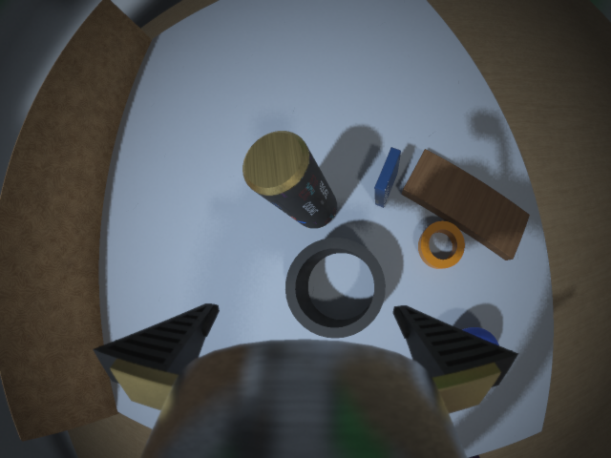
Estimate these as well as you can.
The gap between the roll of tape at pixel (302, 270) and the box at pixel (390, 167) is 5.3cm.
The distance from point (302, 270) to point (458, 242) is 16.8cm.
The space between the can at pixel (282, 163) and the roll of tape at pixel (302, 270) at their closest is 2.3cm.
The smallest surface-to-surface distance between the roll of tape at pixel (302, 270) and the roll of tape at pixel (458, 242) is 4.7cm.
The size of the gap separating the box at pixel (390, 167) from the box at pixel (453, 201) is 1.3cm.
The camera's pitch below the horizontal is 71 deg.
